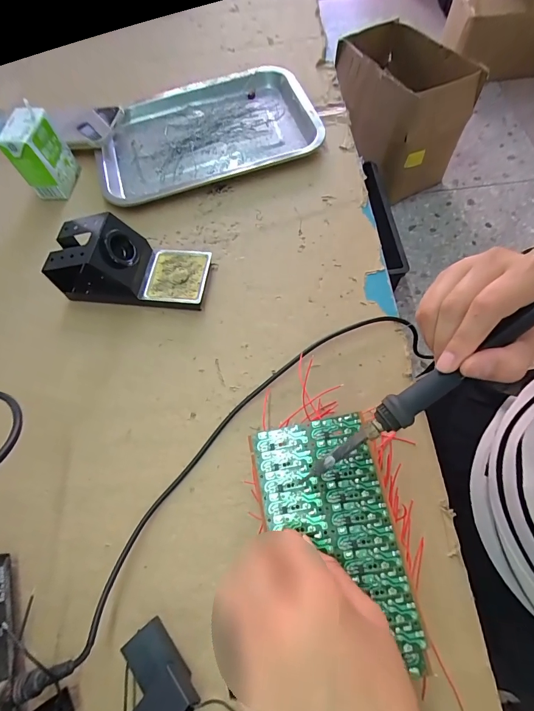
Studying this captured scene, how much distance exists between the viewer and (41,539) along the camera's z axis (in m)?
0.322

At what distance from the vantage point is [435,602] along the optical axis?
285mm

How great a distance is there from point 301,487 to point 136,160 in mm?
501

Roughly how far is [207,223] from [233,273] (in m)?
0.087

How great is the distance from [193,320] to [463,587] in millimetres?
348

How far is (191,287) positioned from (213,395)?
12.7 cm

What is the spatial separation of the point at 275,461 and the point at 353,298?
0.205 meters

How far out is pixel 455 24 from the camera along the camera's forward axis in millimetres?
1766

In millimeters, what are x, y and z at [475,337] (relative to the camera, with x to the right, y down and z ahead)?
(124, -11, 214)

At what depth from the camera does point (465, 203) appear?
143.5 cm

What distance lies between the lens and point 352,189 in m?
0.459

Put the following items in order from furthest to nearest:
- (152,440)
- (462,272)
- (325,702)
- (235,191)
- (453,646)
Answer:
(235,191) → (152,440) → (453,646) → (462,272) → (325,702)

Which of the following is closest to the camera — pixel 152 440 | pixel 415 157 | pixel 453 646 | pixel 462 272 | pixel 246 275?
pixel 462 272

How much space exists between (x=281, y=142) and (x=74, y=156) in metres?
0.298

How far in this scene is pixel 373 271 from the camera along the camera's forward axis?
41.0cm

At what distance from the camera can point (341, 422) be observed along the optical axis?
292 millimetres

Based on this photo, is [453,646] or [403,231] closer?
[453,646]

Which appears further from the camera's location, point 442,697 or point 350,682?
point 442,697

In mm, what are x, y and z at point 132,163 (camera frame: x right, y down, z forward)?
(-193, -275, 516)

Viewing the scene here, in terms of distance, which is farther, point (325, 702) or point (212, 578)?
point (212, 578)

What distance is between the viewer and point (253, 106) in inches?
21.26

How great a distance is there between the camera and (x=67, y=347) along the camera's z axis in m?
0.401

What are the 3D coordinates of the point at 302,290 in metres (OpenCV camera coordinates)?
(0.041, -0.074, 0.412)
